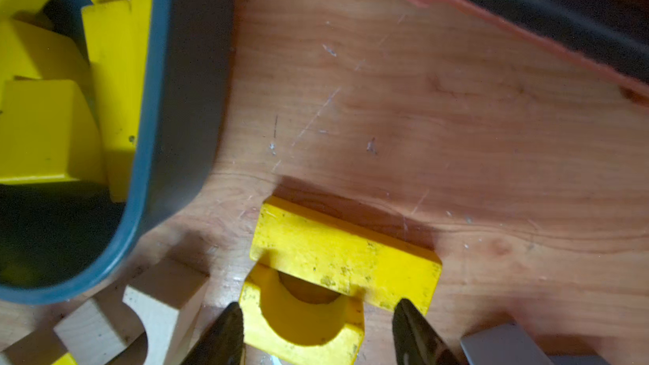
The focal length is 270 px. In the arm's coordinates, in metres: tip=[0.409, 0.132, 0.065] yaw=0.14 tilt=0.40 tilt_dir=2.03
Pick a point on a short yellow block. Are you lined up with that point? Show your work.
Short yellow block: at (317, 247)
Where the gripper would land: (332, 270)
Error right in the picture ≈ -0.008 m
Error up in the picture ≈ 0.011 m
Picture right, in the arm's axes = (cos(yaw), sin(yaw)) = (cos(0.14), sin(0.14)) = (0.990, 0.140)
Picture up, in the arm's axes = (-sin(yaw), cos(yaw)) = (-0.140, 0.990)
Move = error right * picture right + error up * picture up = -0.008 * (0.990, 0.140) + 0.011 * (-0.140, 0.990) = (-0.009, 0.010) m
Target = tip + move = (0.409, 0.132) + (-0.009, 0.010) = (0.400, 0.142) m
Length of the move = sqrt((-0.009)^2 + 0.010^2) = 0.013 m
Lined up (within 0.02 m)? 0.013 < 0.02, so yes
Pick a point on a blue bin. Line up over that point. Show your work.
Blue bin: at (38, 244)
Where the gripper would land: (332, 270)
Error right in the picture ≈ -0.119 m
Error up in the picture ≈ 0.018 m
Picture right, in the arm's axes = (cos(yaw), sin(yaw)) = (cos(0.14), sin(0.14)) = (0.990, 0.140)
Picture up, in the arm's axes = (-sin(yaw), cos(yaw)) = (-0.140, 0.990)
Move = error right * picture right + error up * picture up = -0.119 * (0.990, 0.140) + 0.018 * (-0.140, 0.990) = (-0.120, 0.001) m
Target = tip + move = (0.409, 0.132) + (-0.120, 0.001) = (0.289, 0.133) m
Length of the move = sqrt((-0.120)^2 + 0.001^2) = 0.120 m
Lined up before moving (within 0.02 m)? 0.120 >= 0.02, so no
